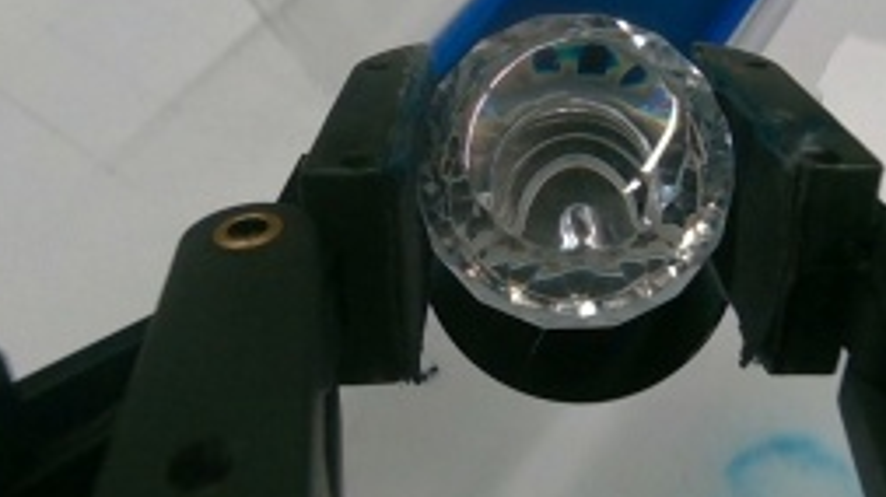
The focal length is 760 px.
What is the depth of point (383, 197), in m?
0.08
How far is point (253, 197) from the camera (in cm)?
24.8
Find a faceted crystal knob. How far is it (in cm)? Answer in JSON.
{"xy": [576, 173], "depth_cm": 9.5}
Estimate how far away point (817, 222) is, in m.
0.08
